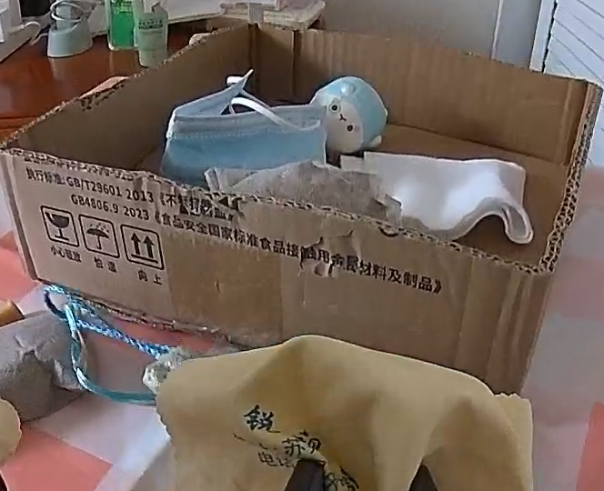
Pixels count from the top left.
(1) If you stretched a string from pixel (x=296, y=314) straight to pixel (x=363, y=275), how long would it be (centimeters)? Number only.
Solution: 3.6
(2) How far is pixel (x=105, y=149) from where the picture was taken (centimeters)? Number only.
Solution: 36.5
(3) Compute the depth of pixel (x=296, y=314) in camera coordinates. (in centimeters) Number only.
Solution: 26.2
